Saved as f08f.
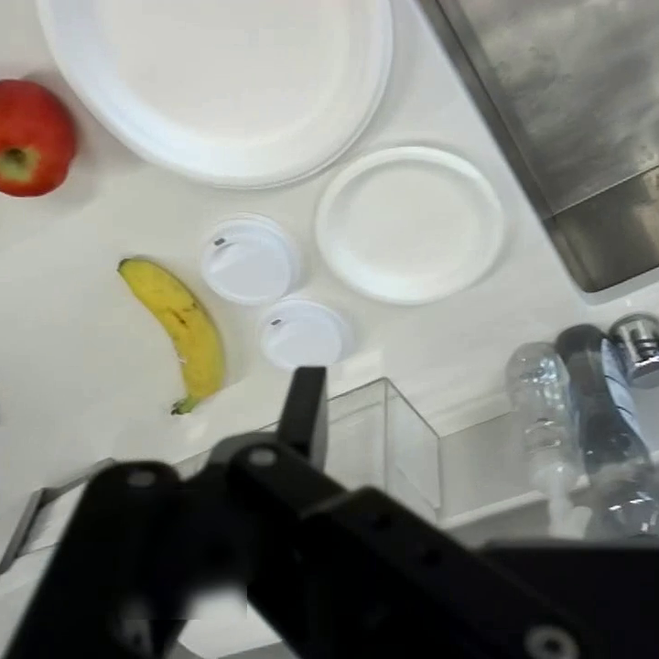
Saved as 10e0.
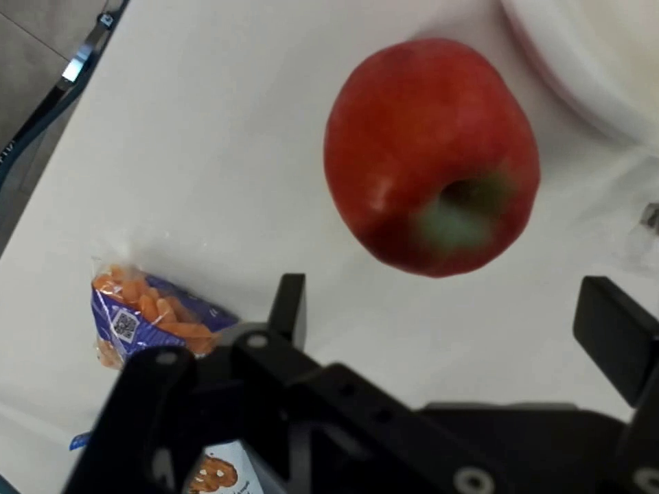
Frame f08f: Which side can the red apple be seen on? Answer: left
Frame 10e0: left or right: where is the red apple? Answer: right
